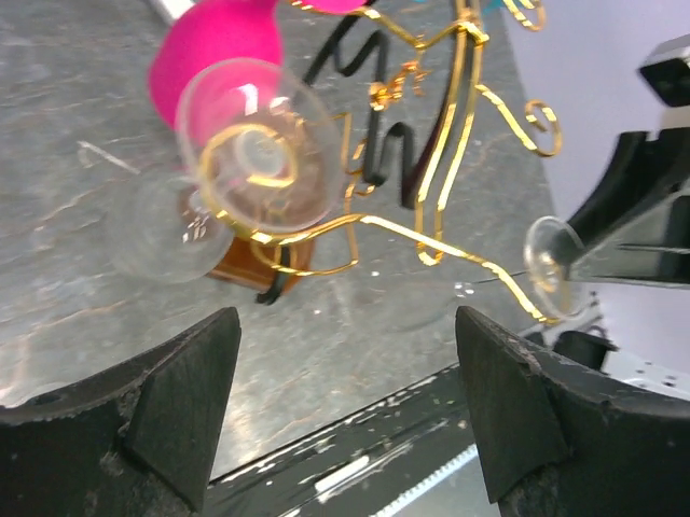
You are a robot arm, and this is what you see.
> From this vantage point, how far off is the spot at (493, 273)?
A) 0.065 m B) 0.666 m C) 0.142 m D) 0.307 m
B)
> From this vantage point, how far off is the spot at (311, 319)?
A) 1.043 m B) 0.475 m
B)
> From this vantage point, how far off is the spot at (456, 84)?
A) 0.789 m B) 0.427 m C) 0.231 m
C)
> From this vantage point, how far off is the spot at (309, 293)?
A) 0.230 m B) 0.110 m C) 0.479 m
C)
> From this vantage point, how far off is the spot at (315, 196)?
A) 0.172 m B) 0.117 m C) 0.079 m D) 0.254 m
A)
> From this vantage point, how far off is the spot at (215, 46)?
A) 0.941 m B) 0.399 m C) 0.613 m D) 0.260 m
D)
